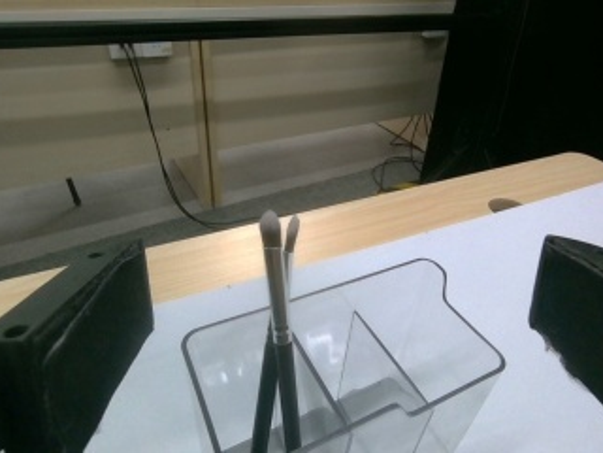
camera to the organizer at (428, 378) distance pls

Approx. 0.210 m.

Who is nearer to the camera, point (411, 251) or the brushes at (277, 291)?

The brushes at (277, 291).

What is the depth value of point (545, 33)?

Approx. 1.198 m.

Okay, how far behind point (65, 151) does point (306, 161) sit?

Approx. 0.765 m.

Depth estimate for point (421, 406), please.

Approx. 0.160 m.

